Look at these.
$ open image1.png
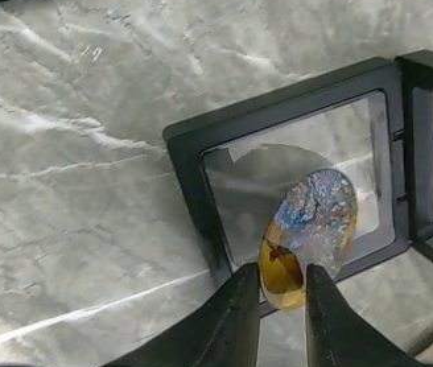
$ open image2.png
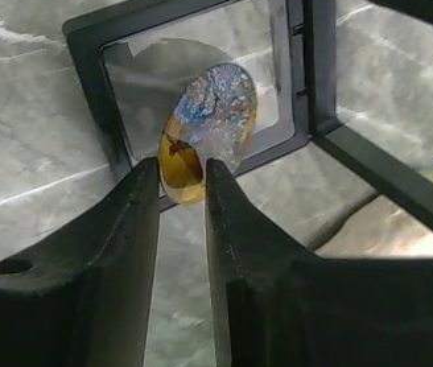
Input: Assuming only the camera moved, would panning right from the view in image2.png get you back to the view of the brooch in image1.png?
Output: No.
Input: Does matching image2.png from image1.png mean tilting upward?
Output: No.
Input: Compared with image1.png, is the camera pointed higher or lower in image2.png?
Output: Lower.
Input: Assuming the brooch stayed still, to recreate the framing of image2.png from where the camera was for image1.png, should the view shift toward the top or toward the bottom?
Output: Toward the bottom.
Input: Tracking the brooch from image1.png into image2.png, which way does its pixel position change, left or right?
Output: Left.
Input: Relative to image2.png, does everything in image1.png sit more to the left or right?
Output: Right.
